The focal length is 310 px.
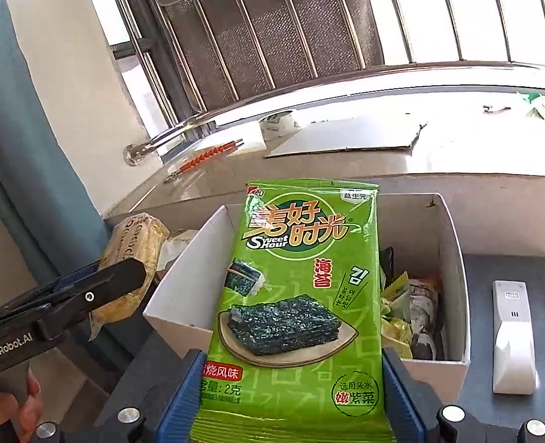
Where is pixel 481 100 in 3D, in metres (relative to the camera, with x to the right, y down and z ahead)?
(0.490, -0.319, 0.573)

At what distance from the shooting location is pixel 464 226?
1.115 ft

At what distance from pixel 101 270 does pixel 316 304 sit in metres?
0.122

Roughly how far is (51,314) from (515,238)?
468 millimetres

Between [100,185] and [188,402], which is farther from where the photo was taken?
[100,185]

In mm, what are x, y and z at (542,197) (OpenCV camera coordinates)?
(327, -48, 266)

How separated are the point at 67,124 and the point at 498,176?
87.3 cm

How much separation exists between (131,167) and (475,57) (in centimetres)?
94.8

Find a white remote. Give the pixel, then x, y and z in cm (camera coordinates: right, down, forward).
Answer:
(513,334), at (23.1, 9.7, 21.0)

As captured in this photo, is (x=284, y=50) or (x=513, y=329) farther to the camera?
(x=284, y=50)

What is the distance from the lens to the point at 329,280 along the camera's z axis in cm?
12.4

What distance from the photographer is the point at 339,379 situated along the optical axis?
3.75 inches

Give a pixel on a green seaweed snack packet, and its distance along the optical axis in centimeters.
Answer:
(299, 309), 11.5 centimeters

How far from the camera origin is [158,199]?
2.011 ft

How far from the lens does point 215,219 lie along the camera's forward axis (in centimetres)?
41.3

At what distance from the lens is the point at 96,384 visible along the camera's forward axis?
0.861 meters

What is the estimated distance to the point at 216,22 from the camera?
2.439 feet

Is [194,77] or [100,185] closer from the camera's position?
[100,185]

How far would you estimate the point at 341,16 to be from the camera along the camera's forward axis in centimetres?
62.3
